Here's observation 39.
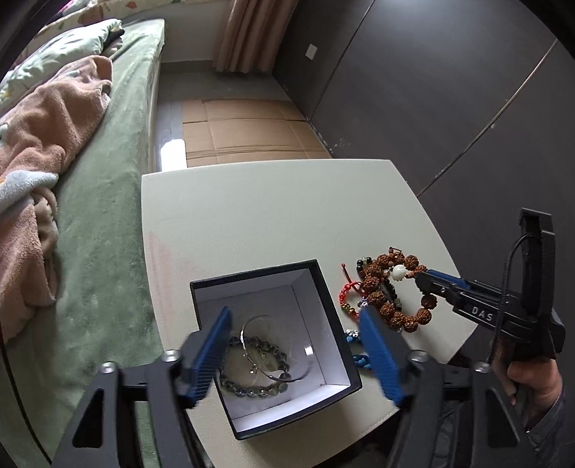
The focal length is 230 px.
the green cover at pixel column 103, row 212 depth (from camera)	21 centimetres.
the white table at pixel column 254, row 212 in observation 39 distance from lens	27 centimetres.
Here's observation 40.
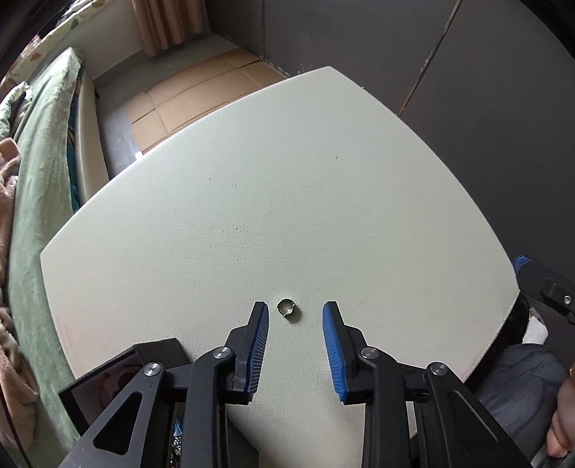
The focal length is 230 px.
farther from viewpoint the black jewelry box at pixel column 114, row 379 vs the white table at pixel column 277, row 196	The white table.
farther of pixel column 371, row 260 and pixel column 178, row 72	Pixel column 178, row 72.
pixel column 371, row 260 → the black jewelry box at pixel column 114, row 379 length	21 centimetres.
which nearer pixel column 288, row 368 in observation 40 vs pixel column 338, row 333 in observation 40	Pixel column 338, row 333 in observation 40.
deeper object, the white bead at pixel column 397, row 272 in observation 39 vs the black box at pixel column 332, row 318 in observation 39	The white bead.
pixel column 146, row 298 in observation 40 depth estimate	16 centimetres.
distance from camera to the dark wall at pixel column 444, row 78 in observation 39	51 centimetres.
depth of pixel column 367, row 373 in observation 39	21 centimetres.
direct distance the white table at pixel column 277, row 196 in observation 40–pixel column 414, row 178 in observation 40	13 centimetres.
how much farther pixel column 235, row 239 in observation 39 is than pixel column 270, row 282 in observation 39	5 centimetres.
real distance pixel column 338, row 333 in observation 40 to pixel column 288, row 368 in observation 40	8 centimetres.
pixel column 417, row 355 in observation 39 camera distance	7 centimetres.
